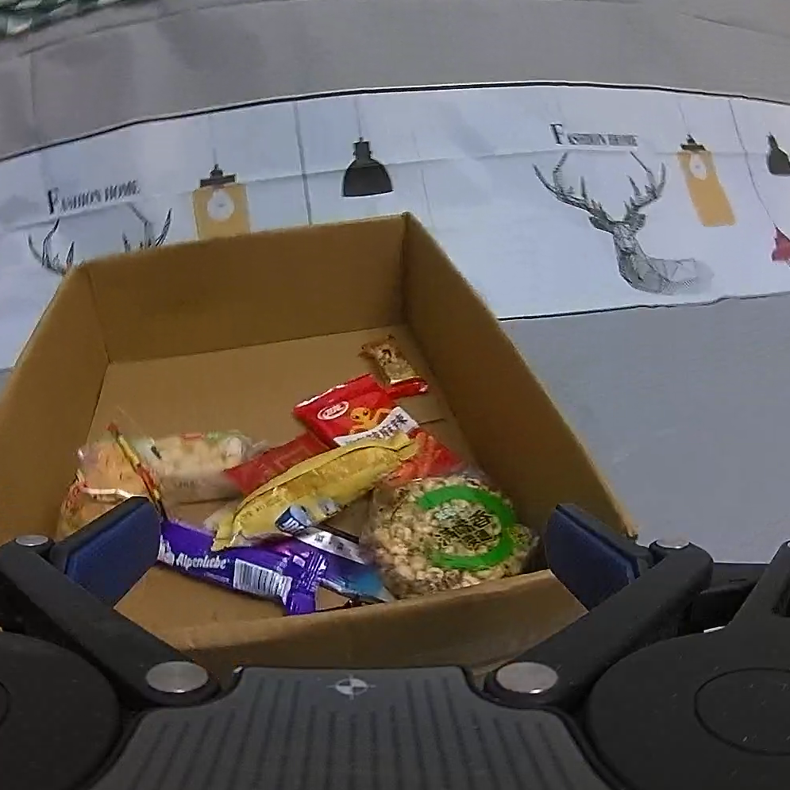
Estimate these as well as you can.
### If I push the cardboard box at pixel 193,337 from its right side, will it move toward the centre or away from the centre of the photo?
Away from the centre

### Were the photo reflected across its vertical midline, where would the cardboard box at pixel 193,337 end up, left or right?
Right

